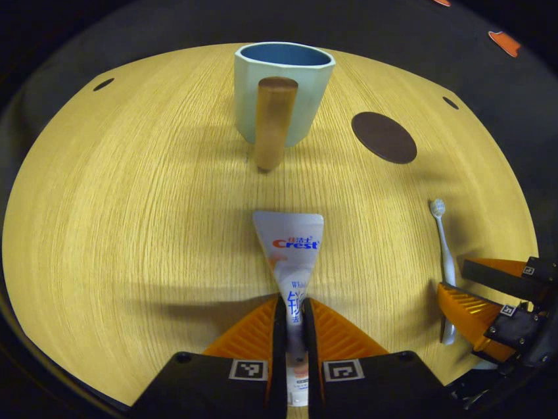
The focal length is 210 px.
Okay, the coaster located at (x=384, y=137) versus the toothbrush located at (x=443, y=248): which one's closer to the camera?
(a) the coaster (b) the toothbrush
(b)
Tell me which of point (x=374, y=326) and point (x=167, y=141) is more distant from the lens.
(a) point (x=374, y=326) (b) point (x=167, y=141)
(b)
At what distance from the camera does point (x=245, y=256) appear?
(a) 0.214 meters (b) 0.150 meters
(b)
I wonder if point (x=148, y=169) is further away from the camera than point (x=254, y=372).
(a) Yes (b) No
(a)
From the viewpoint of this shot, is point (x=290, y=290) under 0.3 meters away?
(a) No (b) Yes
(b)
What depth would a depth sensor at the camera report for point (x=284, y=68)?
(a) 0.107 meters (b) 0.155 meters (c) 0.225 meters (d) 0.327 meters
(a)
